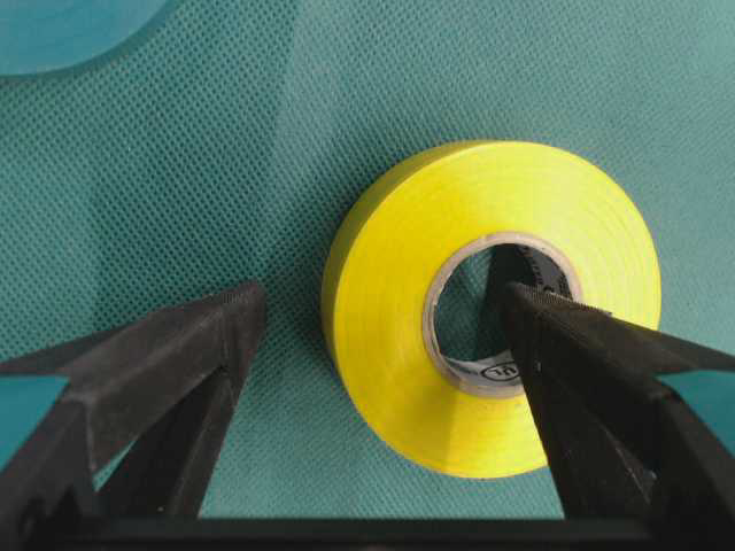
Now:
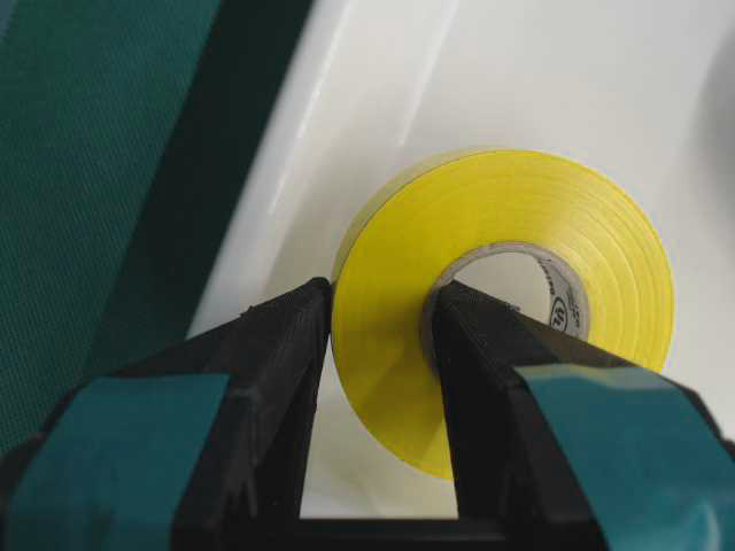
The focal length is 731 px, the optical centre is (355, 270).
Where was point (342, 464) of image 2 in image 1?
out of view
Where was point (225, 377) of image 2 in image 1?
on the gripper
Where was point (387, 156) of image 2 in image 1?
out of view
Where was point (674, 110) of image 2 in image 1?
out of view
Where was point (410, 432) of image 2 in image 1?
moved
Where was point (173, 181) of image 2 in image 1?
out of view
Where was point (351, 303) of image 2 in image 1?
moved
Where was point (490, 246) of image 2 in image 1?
moved
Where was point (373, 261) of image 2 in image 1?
moved
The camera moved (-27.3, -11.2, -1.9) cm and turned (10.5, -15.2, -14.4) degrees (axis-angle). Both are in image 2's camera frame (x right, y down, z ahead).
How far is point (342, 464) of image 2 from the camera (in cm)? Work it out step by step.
Same point in image 1: out of view, so can't triangulate
Depth ≈ 19.7 cm
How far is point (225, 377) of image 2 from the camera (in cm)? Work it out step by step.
Same point in image 1: it moves with the camera, so can't triangulate
Depth ≈ 9.6 cm
